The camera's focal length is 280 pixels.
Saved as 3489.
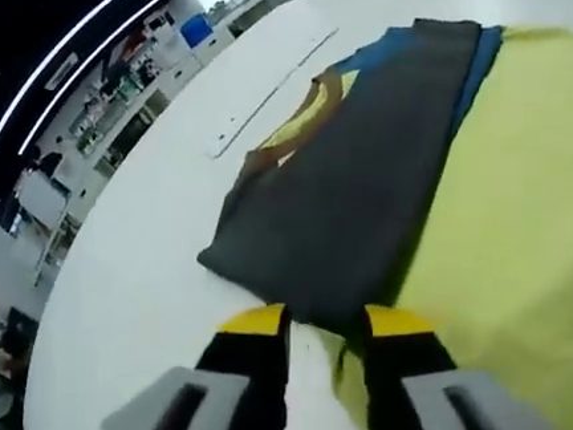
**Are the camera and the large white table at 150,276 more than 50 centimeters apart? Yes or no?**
no

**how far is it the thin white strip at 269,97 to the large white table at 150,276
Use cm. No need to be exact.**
I get 28 centimeters.

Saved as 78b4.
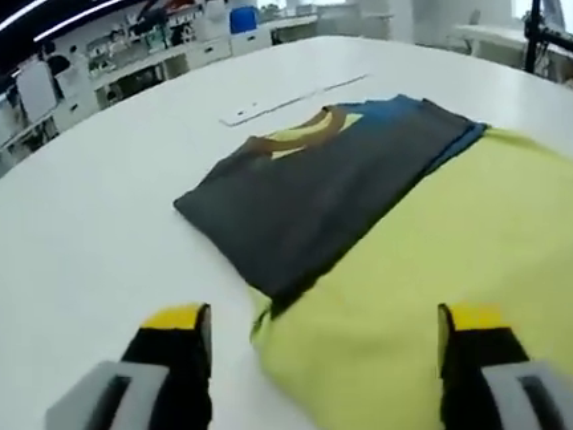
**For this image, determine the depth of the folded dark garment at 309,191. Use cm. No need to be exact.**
Roughly 24 centimeters.

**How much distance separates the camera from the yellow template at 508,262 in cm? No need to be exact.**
Approximately 15 centimeters.

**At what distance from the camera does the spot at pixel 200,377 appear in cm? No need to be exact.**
I'd estimate 9 centimeters.

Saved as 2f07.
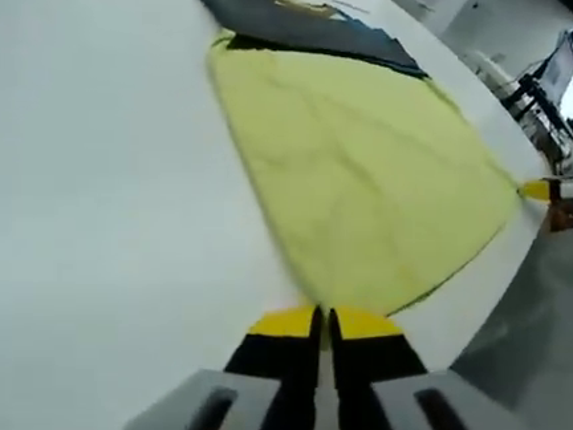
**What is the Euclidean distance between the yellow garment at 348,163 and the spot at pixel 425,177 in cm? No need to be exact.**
Around 8 centimeters, point to point.

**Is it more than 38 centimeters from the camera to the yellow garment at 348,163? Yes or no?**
no

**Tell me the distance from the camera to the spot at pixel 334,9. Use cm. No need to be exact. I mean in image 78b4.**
It's 215 centimeters away.

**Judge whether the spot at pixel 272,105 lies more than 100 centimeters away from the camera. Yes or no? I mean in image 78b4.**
no

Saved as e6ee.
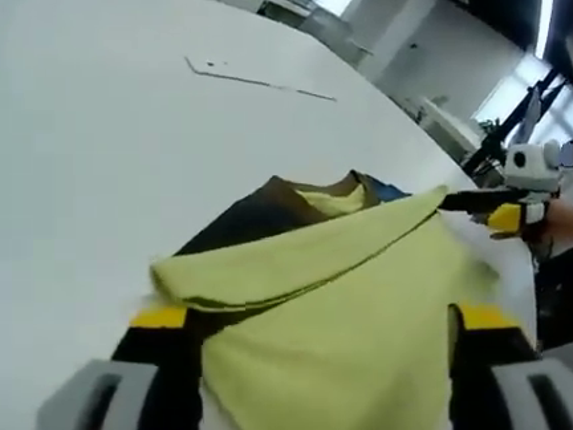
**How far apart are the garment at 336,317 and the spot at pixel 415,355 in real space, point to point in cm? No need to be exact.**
I'd say 8 centimeters.

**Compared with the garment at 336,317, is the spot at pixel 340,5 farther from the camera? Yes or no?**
yes

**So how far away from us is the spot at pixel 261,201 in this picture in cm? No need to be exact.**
It's roughly 21 centimeters from the lens.

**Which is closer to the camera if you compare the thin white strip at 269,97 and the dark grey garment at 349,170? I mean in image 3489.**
The dark grey garment is in front.

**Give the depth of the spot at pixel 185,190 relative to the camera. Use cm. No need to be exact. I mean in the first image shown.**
Roughly 35 centimeters.

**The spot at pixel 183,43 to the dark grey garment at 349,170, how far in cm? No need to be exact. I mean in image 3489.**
It's about 252 centimeters.

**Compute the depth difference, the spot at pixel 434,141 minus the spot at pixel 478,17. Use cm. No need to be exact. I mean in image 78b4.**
Around -178 centimeters, I think.

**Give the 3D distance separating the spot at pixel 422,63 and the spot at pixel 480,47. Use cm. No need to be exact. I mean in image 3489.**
Close to 6 centimeters.

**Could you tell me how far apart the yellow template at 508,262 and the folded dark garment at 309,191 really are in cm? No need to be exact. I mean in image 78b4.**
Somewhere around 17 centimeters.

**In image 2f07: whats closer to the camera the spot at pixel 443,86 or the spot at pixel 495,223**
The spot at pixel 495,223, by the look of it.

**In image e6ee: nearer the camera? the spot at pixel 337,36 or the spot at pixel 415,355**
The nearer one is the spot at pixel 415,355.

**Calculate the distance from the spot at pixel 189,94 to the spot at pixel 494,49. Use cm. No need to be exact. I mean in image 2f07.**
It comes to 523 centimeters.

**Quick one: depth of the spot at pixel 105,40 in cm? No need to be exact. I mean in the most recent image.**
It's about 25 centimeters away.

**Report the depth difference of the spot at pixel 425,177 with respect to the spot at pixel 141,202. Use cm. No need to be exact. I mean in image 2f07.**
By about 10 centimeters.

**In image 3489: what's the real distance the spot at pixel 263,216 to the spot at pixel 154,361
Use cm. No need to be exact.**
roughly 17 centimeters

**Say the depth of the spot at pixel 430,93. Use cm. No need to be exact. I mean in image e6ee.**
It's 406 centimeters away.

